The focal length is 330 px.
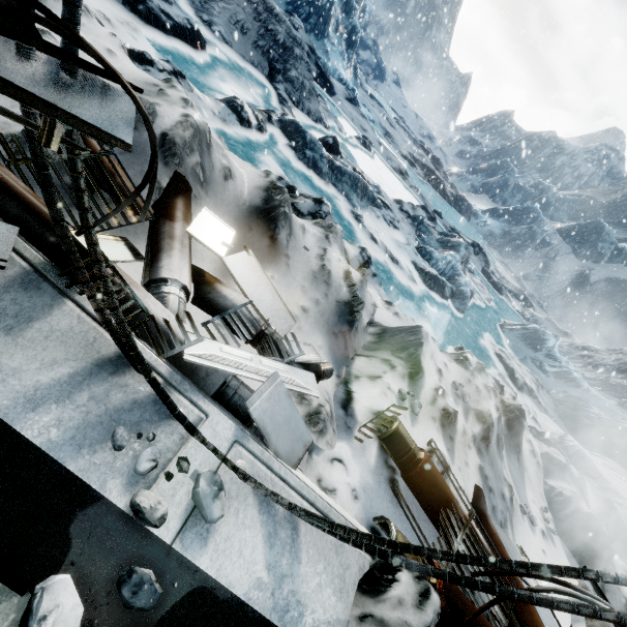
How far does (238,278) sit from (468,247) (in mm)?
13876

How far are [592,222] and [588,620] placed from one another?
51613mm

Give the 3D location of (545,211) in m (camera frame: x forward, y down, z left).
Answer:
(50.00, -15.29, -34.97)

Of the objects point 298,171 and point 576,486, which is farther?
point 298,171

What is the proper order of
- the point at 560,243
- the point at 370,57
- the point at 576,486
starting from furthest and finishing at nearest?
the point at 370,57 > the point at 560,243 > the point at 576,486

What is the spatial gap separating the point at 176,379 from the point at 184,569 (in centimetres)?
81

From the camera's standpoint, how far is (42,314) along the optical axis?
1.45 meters

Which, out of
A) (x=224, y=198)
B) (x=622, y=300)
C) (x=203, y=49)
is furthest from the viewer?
(x=622, y=300)

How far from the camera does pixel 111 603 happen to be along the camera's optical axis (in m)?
1.08

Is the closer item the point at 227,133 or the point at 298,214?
the point at 298,214

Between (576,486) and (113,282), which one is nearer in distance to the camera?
(113,282)

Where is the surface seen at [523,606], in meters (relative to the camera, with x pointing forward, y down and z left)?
(2.61, 2.36, -1.68)

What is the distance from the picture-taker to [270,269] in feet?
11.7

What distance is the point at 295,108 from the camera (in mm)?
11599

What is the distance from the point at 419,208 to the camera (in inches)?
678

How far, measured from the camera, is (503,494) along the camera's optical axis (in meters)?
3.76

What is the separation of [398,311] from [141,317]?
5163 mm

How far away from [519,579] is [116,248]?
4021 mm

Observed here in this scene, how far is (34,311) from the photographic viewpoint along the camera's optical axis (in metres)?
1.43

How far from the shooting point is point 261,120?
312 inches

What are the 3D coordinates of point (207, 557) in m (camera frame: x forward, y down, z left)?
(1.34, 1.00, 0.43)

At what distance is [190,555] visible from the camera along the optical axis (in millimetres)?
1306

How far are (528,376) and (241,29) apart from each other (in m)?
15.3
